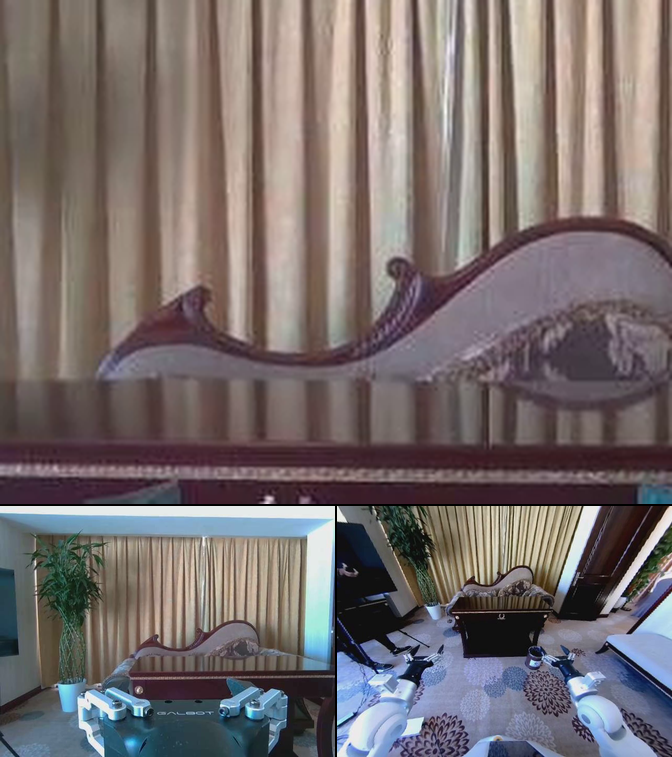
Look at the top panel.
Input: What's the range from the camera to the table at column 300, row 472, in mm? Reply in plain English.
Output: Seen from the camera, the table at column 300, row 472 lies at a depth of 1061 millimetres.
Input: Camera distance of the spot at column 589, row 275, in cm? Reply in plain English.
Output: From the viewpoint of this photo, the spot at column 589, row 275 is 255.2 centimetres away.
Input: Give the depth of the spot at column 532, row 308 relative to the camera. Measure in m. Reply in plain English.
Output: The camera sees the spot at column 532, row 308 at a depth of 2.537 metres.
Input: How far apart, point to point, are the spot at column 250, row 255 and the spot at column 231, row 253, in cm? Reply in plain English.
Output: Taking depth into account, the spot at column 250, row 255 and the spot at column 231, row 253 are 6.7 centimetres apart.
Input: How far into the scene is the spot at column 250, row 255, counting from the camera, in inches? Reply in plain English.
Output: Relative to the camera, the spot at column 250, row 255 sits at a depth of 128.0 inches.
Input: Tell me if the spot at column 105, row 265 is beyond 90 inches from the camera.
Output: Yes.
